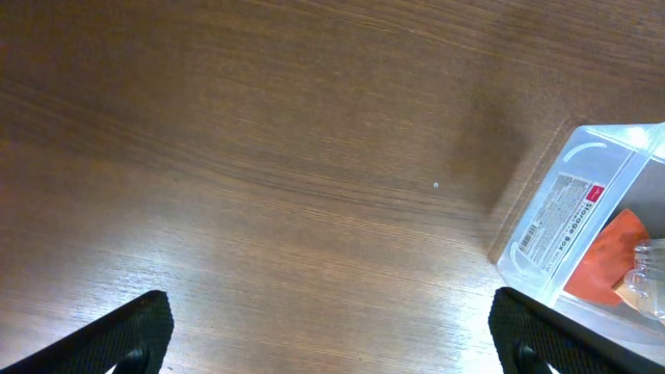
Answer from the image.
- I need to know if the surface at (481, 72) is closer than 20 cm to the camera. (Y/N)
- N
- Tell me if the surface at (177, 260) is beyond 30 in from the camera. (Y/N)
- N
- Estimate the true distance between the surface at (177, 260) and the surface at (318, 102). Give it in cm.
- roughly 22.3 cm
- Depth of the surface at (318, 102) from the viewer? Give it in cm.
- roughly 31.4 cm
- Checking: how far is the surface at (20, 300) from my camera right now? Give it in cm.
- roughly 37.5 cm
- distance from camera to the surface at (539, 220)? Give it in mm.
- roughly 302 mm
